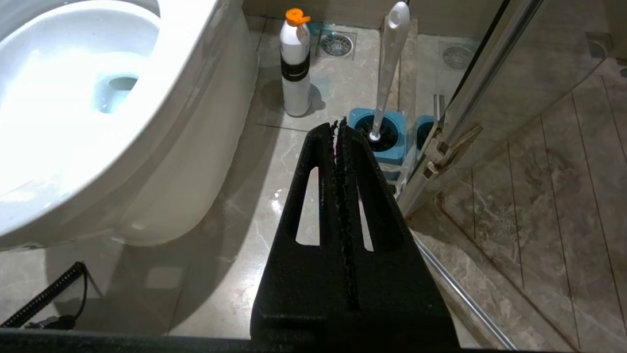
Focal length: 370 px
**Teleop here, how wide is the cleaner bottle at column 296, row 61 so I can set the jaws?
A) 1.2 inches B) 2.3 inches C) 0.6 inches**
B

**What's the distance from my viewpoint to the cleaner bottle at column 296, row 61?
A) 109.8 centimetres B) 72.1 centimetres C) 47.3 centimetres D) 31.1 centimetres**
B

